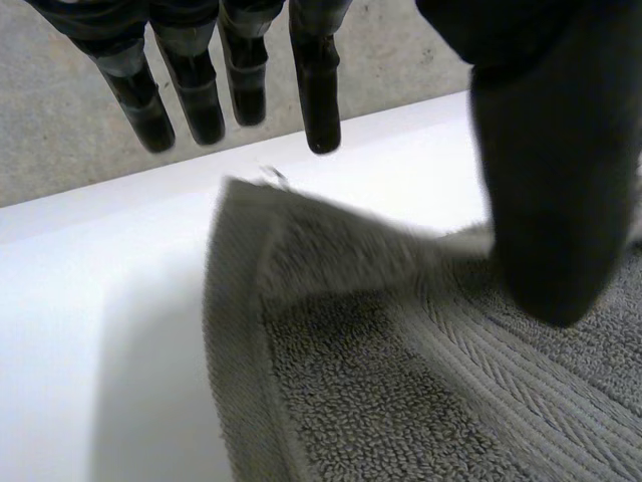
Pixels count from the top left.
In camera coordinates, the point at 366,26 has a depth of 59.2 cm.
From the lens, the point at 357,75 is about 61.6 cm away.
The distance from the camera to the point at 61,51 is 44.9 cm.
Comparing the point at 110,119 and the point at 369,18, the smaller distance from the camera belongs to the point at 110,119.
